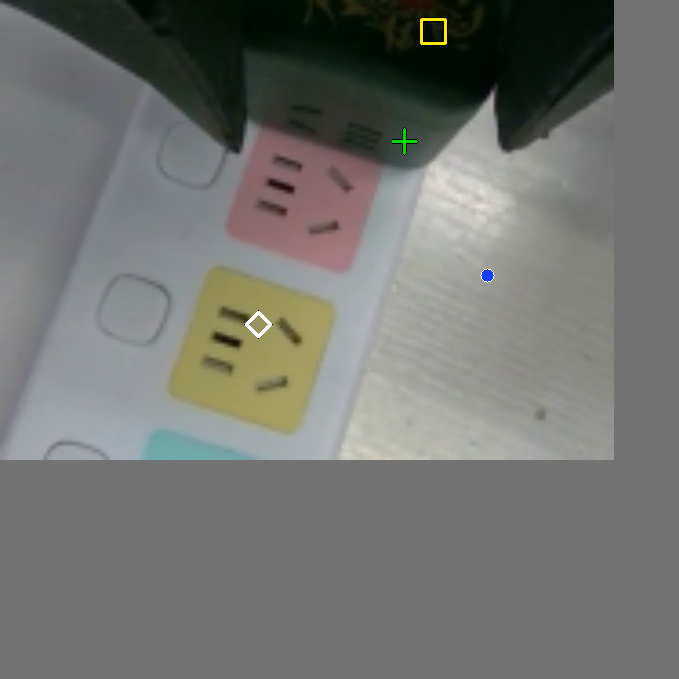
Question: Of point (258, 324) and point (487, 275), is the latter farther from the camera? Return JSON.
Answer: {"answer": true}

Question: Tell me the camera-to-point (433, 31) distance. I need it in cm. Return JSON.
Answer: {"answer_cm": 14.1}

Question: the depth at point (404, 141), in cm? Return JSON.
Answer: {"answer_cm": 16.9}

